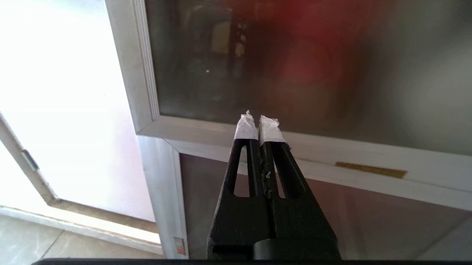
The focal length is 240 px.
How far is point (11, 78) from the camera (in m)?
0.633
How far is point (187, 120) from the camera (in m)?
0.344
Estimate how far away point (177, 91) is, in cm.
32.2
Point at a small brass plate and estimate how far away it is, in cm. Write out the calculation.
Location: (370, 169)
Edge pixels: (335, 164), (405, 175)
Span in pixels = √((405 − 335)² + (175 − 164)²) = 71 px
True span ≈ 8.9 cm
Depth = focal length × true span ÷ span in pixels = 240 × 8.9 ÷ 71 = 30.1 cm
